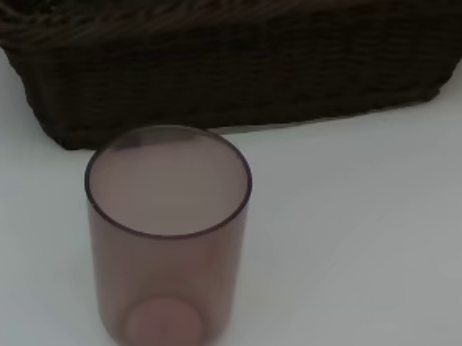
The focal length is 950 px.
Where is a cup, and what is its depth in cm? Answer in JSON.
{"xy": [168, 187], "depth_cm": 42.8}
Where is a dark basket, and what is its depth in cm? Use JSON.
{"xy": [137, 11], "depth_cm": 46.6}
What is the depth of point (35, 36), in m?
0.47
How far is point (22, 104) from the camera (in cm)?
58.5
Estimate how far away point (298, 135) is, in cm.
55.9
